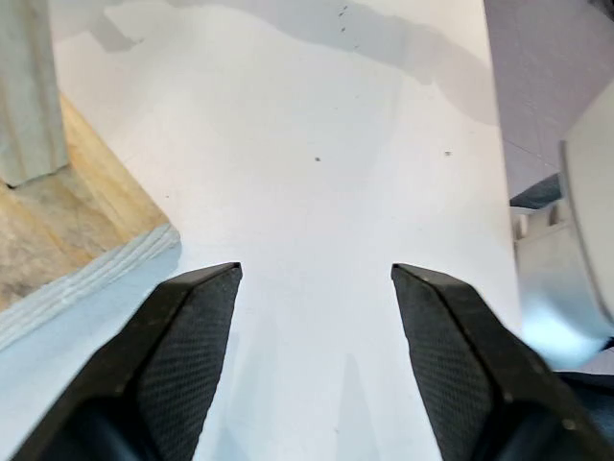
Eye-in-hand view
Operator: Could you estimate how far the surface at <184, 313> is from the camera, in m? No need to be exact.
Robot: 0.06m.
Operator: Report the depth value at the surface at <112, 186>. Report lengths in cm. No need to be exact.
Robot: 13cm.
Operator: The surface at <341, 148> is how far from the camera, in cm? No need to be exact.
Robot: 19cm.
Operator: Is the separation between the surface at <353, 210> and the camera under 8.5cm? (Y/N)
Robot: N.
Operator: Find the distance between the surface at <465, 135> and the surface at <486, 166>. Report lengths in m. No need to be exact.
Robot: 0.03m.
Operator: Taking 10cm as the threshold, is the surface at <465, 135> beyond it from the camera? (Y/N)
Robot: Y.
